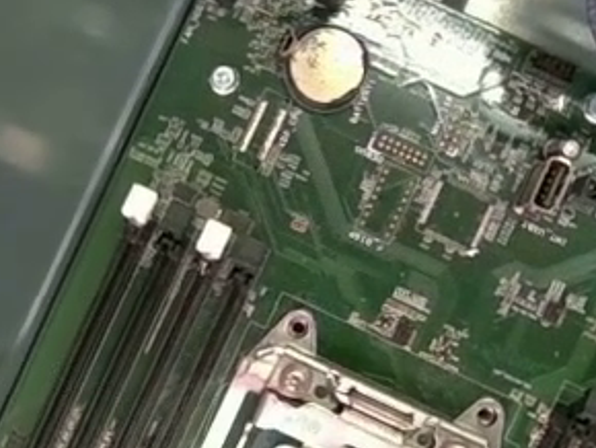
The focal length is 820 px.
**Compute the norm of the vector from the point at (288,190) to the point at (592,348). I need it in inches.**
3.6 inches.

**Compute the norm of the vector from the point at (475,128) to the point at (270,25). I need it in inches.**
2.4 inches.

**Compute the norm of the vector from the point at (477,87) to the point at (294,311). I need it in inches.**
3.1 inches.

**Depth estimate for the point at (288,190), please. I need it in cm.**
22.1 centimetres.

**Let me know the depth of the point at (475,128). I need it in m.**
0.223 metres.

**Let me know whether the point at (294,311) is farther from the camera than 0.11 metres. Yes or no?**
Yes.

